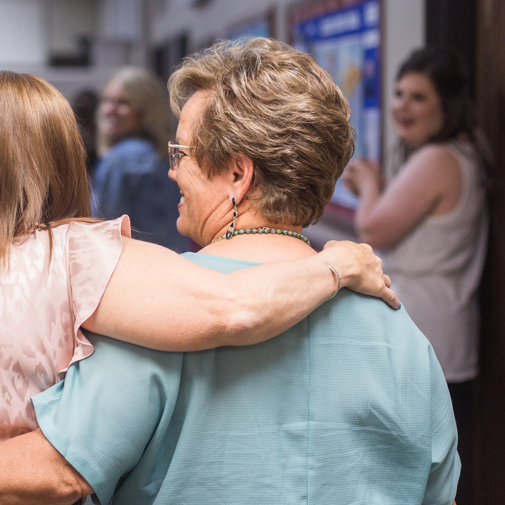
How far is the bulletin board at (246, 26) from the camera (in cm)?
492.2
